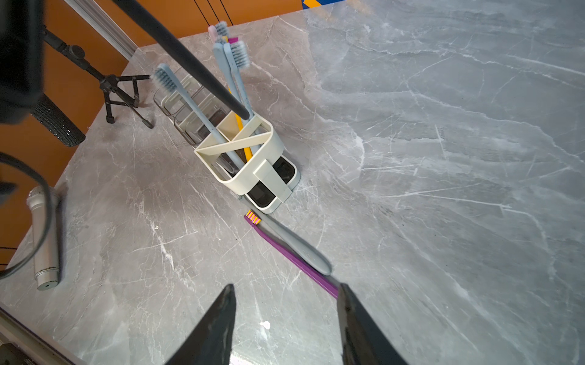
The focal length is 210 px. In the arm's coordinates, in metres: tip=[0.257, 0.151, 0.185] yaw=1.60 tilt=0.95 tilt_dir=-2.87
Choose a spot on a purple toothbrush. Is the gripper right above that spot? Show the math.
Purple toothbrush: at (286, 251)
Going straight down, the gripper lands at: (333, 288)
Gap right in the image ≈ -0.056 m
Gap up in the image ≈ 0.041 m
Image right, in the arm's axes = (cos(yaw), sin(yaw)) = (cos(1.60), sin(1.60)) = (-0.029, 1.000)
Image up, in the arm's axes = (-sin(yaw), cos(yaw)) = (-1.000, -0.029)
Move = gap right * image right + gap up * image up = -0.056 * (-0.029, 1.000) + 0.041 * (-1.000, -0.029) = (-0.039, -0.057) m
New position = tip + move = (0.257, 0.151) + (-0.039, -0.057) = (0.218, 0.094) m
Length of the move = sqrt((-0.039)^2 + (-0.057)^2) = 0.069 m
Lined up (within 0.02 m)? 0.069 >= 0.02, so no
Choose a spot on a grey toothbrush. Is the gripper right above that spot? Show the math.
Grey toothbrush: at (304, 250)
Going straight down, the gripper lands at: (333, 288)
Gap right in the image ≈ -0.033 m
Gap up in the image ≈ 0.041 m
Image right, in the arm's axes = (cos(yaw), sin(yaw)) = (cos(1.60), sin(1.60)) = (-0.029, 1.000)
Image up, in the arm's axes = (-sin(yaw), cos(yaw)) = (-1.000, -0.029)
Move = gap right * image right + gap up * image up = -0.033 * (-0.029, 1.000) + 0.041 * (-1.000, -0.029) = (-0.040, -0.034) m
New position = tip + move = (0.257, 0.151) + (-0.040, -0.034) = (0.217, 0.117) m
Length of the move = sqrt((-0.040)^2 + (-0.034)^2) = 0.052 m
Lined up (within 0.02 m)? 0.052 >= 0.02, so no
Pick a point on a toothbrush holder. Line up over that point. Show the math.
Toothbrush holder: at (253, 164)
Going straight down, the gripper lands at: (333, 288)
Gap right in the image ≈ -0.065 m
Gap up in the image ≈ 0.116 m
Image right, in the arm's axes = (cos(yaw), sin(yaw)) = (cos(1.60), sin(1.60)) = (-0.029, 1.000)
Image up, in the arm's axes = (-sin(yaw), cos(yaw)) = (-1.000, -0.029)
Move = gap right * image right + gap up * image up = -0.065 * (-0.029, 1.000) + 0.116 * (-1.000, -0.029) = (-0.114, -0.068) m
New position = tip + move = (0.257, 0.151) + (-0.114, -0.068) = (0.143, 0.083) m
Length of the move = sqrt((-0.114)^2 + (-0.068)^2) = 0.133 m
Lined up already (within 0.02 m)? 0.133 >= 0.02, so no
